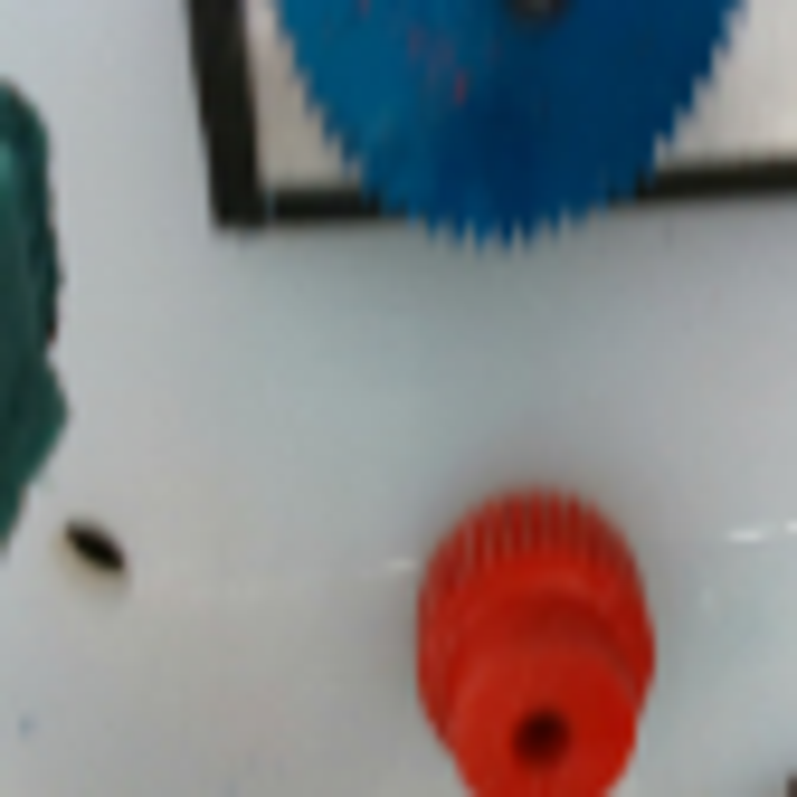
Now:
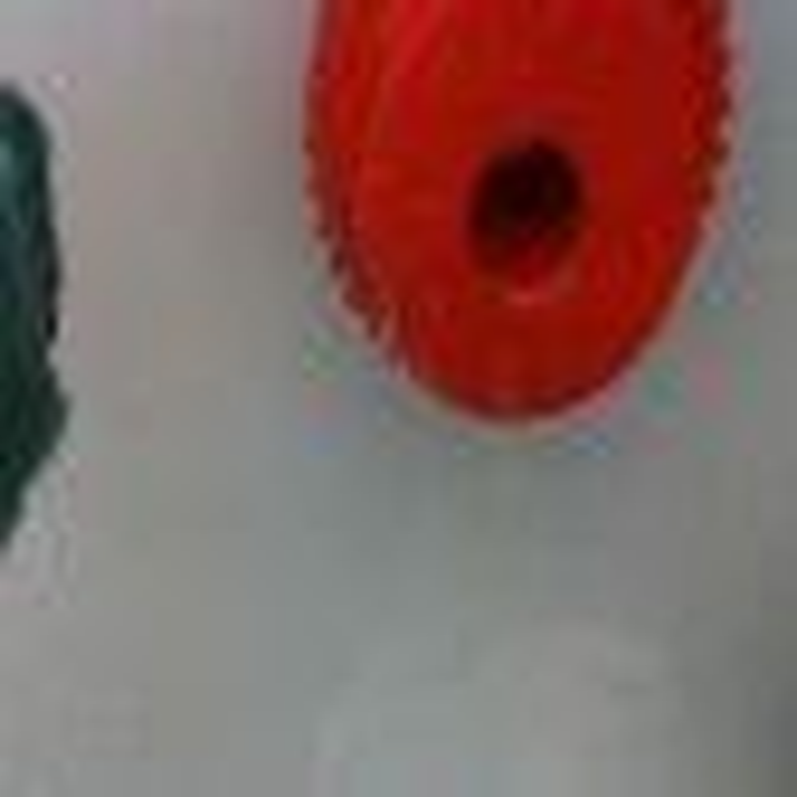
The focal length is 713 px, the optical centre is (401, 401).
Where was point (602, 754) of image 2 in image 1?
[668, 713]
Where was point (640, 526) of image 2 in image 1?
[703, 503]
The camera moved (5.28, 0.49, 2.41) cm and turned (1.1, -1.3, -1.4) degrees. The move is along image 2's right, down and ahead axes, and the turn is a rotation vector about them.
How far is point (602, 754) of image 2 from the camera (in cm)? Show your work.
Same point in image 1: (668, 713)
Lens distortion: too large to triangulate
Estimated depth ≈ 35.1 cm
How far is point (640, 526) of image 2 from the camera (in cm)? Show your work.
Same point in image 1: (703, 503)
Lens distortion: too large to triangulate
Estimated depth ≈ 33.1 cm
